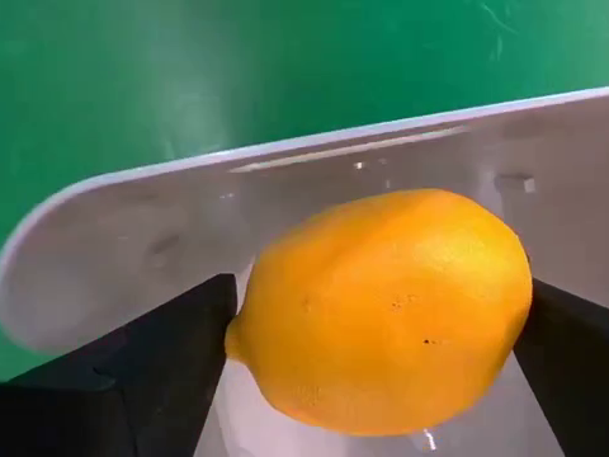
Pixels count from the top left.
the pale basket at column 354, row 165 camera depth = 14.9cm
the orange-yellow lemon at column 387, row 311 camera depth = 8.0cm
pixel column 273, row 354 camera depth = 8.6cm
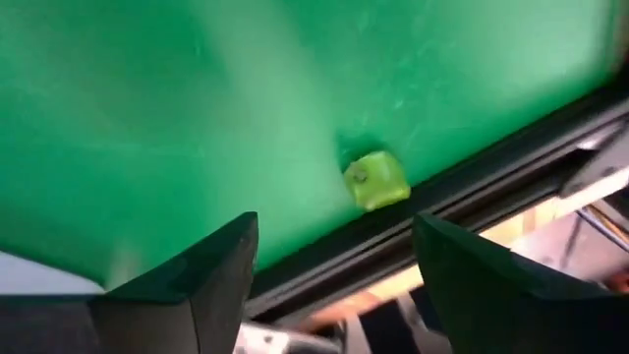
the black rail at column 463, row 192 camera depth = 20.0cm
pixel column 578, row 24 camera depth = 14.6cm
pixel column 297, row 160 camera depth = 16.2cm
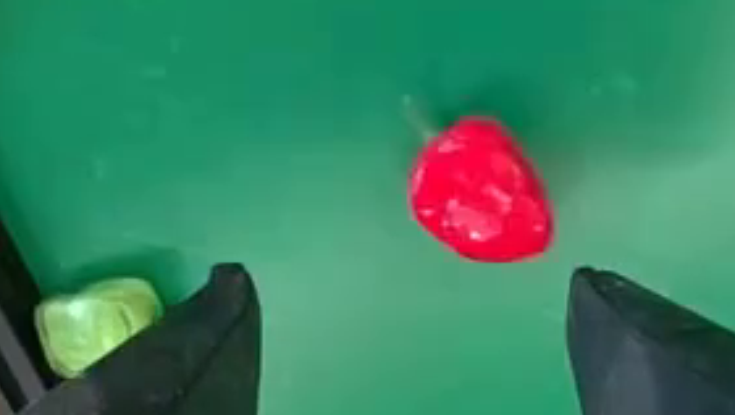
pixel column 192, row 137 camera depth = 23.4cm
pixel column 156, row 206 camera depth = 24.1cm
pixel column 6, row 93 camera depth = 23.8cm
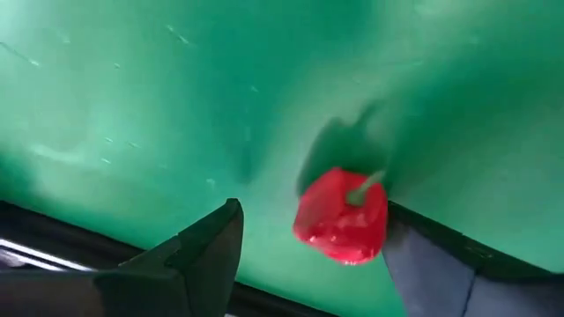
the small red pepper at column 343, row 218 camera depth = 9.1cm
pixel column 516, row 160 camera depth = 9.5cm
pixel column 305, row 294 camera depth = 17.3cm
